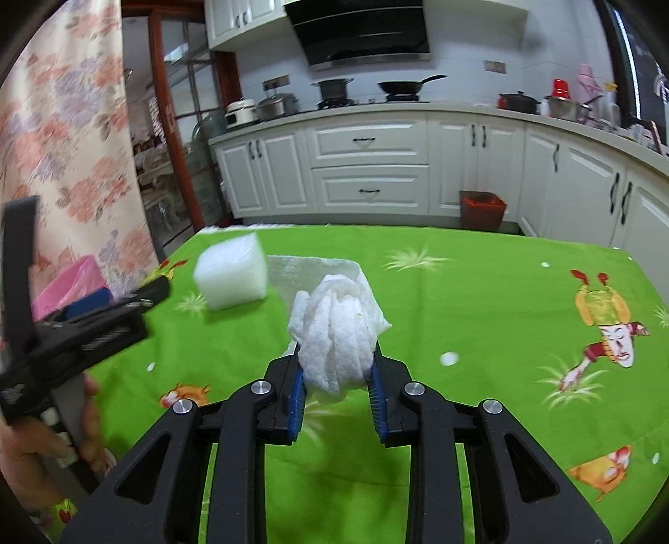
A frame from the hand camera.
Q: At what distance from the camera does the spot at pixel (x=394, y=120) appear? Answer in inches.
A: Around 48.5 inches.
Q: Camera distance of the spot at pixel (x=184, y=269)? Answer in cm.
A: The depth is 34.7 centimeters.
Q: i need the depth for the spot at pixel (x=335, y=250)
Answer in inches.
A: 12.5 inches.
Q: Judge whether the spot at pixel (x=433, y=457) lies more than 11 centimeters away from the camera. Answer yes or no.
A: no
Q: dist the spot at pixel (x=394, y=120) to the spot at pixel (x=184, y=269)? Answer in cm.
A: Close to 135.7 centimeters.
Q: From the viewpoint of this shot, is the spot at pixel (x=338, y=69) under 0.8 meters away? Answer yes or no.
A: no
